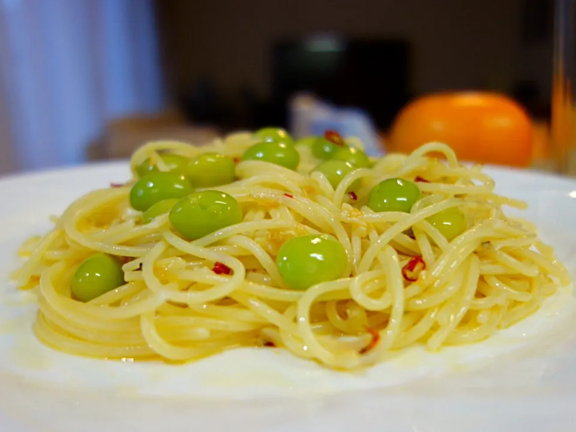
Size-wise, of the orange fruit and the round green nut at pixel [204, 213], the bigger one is the orange fruit.
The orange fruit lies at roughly thirty-eight centimetres from the camera.
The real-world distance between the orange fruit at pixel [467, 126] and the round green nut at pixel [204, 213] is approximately seventeen centimetres.
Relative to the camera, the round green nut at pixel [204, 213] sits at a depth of twenty-four centimetres.
